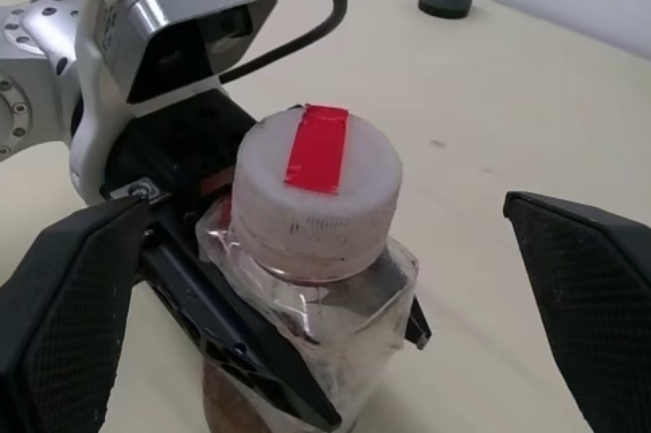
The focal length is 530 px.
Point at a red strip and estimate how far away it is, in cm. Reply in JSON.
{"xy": [314, 168], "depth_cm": 12.3}
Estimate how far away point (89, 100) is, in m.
0.174
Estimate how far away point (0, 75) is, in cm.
21.2
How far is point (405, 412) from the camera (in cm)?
23.9
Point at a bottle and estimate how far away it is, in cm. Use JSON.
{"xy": [299, 242], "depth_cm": 12.1}
